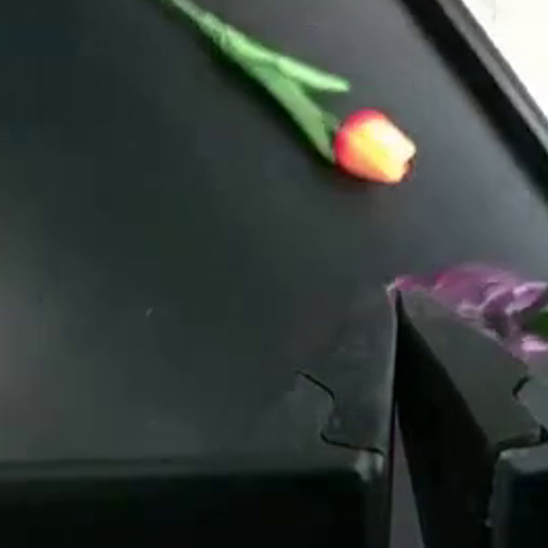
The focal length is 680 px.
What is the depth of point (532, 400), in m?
0.07
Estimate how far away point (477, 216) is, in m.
0.45
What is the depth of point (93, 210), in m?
0.36
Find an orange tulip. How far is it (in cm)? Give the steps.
Pixel: (373, 147)
Edges: (344, 122), (400, 178)
Size in the image = √((400 - 344)² + (178 - 122)²) = 79 px
True size ≈ 4.7 cm
Depth = focal length × true size / size in the image = 680 × 4.7 / 79 = 40.5 cm
